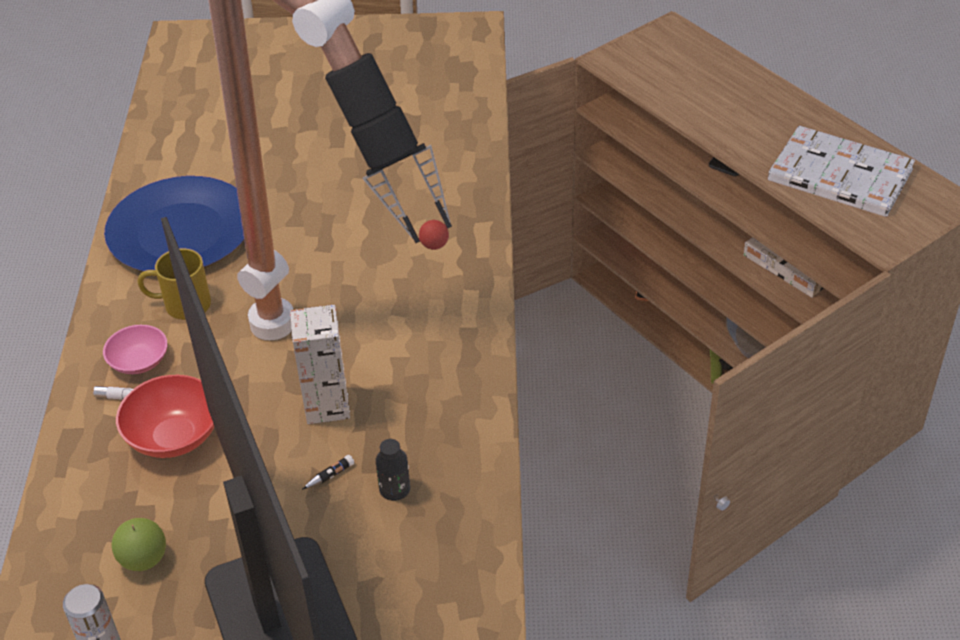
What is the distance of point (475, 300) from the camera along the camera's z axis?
2.417 metres

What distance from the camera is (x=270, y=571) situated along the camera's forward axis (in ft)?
6.081

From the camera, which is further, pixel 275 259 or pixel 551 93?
pixel 551 93

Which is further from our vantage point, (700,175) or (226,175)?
(700,175)

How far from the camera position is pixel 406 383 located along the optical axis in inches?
90.03

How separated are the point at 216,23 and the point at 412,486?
2.398 feet

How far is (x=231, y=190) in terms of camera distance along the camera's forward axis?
2.611m

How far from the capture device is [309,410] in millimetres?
2209

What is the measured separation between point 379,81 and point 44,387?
1793 mm

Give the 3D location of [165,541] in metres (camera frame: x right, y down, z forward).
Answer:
(-0.450, 0.317, 2.036)

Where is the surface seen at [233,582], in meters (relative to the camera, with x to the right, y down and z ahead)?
(-0.349, 0.371, 2.014)

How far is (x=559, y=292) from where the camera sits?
356.6 cm

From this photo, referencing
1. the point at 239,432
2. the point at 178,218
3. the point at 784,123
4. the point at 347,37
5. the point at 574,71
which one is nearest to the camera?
the point at 239,432

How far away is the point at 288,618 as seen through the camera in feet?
5.887

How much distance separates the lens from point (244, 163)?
6.909 ft

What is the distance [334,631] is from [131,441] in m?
0.472

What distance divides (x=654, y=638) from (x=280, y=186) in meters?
1.162
